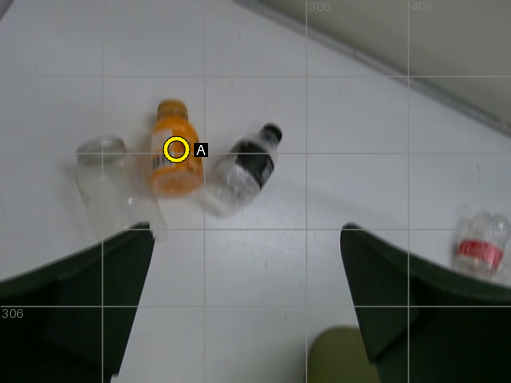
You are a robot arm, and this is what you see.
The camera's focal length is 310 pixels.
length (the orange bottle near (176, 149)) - 13 centimeters.
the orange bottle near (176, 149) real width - 6 centimeters.
